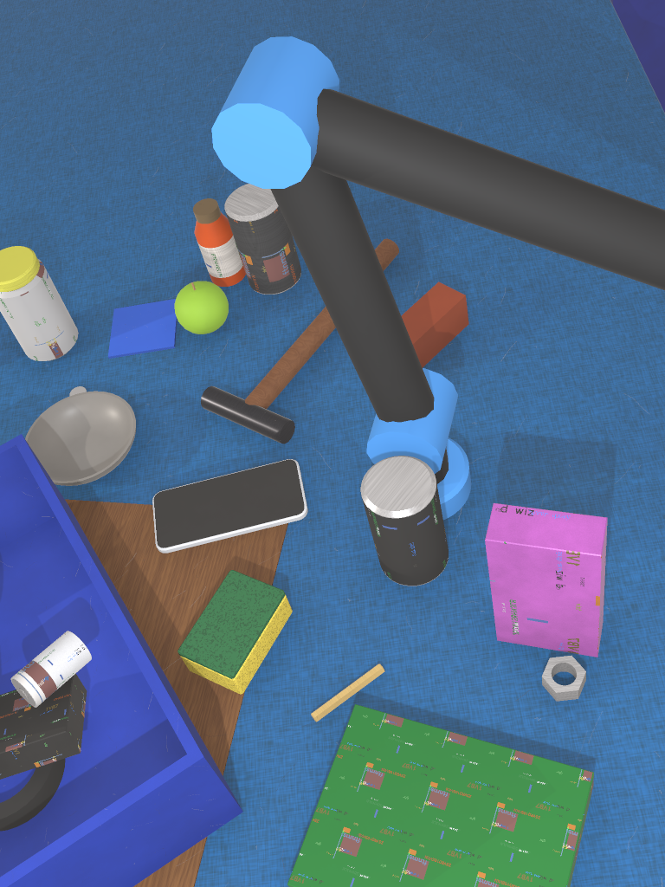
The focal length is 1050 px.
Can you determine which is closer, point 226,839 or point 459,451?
point 226,839

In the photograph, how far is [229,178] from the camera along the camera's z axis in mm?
1419

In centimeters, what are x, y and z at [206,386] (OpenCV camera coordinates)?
(-14.3, -6.4, 118.5)

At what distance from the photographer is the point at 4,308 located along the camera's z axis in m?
1.19

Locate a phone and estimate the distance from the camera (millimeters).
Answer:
[229,506], 1061 millimeters

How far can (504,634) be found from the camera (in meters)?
0.91

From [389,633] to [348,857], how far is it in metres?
0.21

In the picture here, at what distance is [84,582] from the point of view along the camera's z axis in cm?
104.1

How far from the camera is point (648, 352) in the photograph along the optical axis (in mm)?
1100

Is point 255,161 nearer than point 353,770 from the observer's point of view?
Yes

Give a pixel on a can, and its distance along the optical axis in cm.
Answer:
(262, 240), 118.9 cm

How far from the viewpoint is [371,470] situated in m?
0.92

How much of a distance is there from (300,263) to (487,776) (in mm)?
687

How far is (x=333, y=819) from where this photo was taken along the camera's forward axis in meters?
0.82

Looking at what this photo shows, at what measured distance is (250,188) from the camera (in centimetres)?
119.5

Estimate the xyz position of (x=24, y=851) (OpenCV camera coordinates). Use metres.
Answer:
(-0.259, 0.344, 0.881)

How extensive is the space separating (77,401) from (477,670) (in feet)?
1.79

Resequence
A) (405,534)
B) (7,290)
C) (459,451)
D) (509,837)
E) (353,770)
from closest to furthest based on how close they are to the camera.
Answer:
(509,837) < (353,770) < (405,534) < (459,451) < (7,290)

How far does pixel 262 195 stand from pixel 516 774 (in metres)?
0.69
